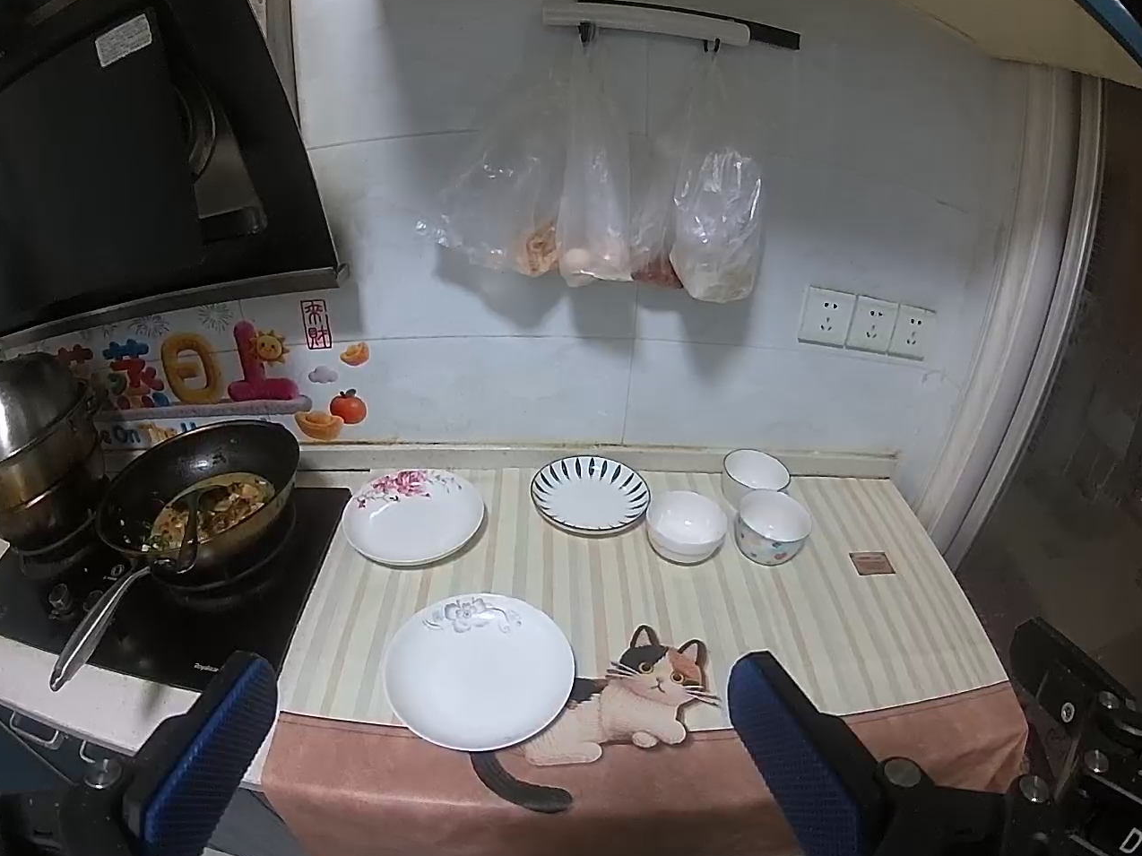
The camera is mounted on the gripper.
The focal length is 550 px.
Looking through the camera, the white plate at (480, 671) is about 64 cm away.
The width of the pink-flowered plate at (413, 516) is 22 cm.
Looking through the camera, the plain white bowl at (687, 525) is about 82 cm away.
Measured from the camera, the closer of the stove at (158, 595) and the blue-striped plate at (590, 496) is the stove.
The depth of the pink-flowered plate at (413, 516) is 88 cm.
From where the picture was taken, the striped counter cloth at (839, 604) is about 69 cm away.
